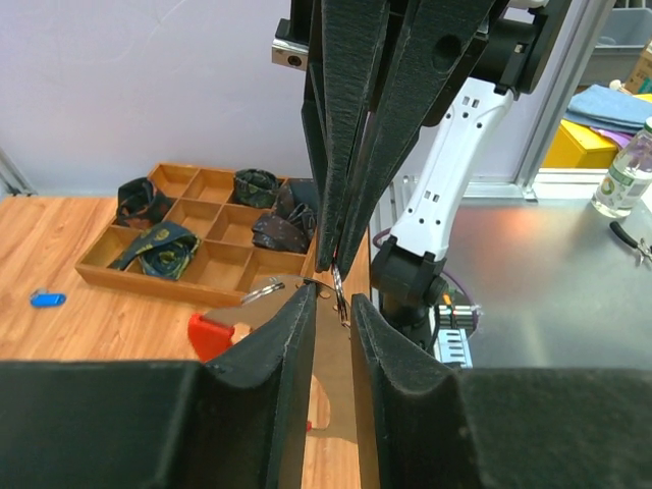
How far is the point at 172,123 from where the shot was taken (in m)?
0.707

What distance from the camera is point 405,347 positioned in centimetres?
8.9

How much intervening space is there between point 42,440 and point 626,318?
2.304 ft

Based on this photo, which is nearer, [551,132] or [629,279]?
[629,279]

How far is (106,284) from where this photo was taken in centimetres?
60.9

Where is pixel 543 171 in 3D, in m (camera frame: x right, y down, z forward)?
(0.423, -0.153, 0.790)

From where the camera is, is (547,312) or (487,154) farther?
(487,154)

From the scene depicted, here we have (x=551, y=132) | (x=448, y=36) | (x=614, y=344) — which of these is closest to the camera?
(x=448, y=36)

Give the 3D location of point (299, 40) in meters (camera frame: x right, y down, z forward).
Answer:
(-0.014, -0.085, 0.162)

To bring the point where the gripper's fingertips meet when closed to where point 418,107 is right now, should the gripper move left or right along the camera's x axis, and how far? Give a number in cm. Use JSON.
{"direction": "right", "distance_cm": 2.6}

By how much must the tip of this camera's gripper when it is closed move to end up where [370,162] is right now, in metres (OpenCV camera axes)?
(0.013, -0.046, -0.023)

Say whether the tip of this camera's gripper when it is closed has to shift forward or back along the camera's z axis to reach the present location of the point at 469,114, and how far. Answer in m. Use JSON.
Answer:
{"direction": "forward", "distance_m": 0.264}

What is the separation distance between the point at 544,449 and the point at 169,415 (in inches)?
1.16

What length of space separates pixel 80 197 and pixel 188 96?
308mm

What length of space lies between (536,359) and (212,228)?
51.3 cm

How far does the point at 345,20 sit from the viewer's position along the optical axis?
0.356 ft

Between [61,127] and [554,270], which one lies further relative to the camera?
[61,127]

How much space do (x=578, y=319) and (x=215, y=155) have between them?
0.668 metres

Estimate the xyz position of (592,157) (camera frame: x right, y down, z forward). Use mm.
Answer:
(684, -238, 1034)

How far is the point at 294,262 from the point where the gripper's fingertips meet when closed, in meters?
0.457

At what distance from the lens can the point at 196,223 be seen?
2.271 feet

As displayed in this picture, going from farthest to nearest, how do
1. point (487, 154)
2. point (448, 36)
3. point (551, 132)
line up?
point (487, 154) > point (551, 132) > point (448, 36)

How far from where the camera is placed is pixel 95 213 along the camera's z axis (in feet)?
2.414

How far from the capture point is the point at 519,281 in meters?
0.615

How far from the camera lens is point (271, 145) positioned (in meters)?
0.736

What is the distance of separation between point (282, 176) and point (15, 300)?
465 millimetres

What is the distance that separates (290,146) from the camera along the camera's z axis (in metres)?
0.737
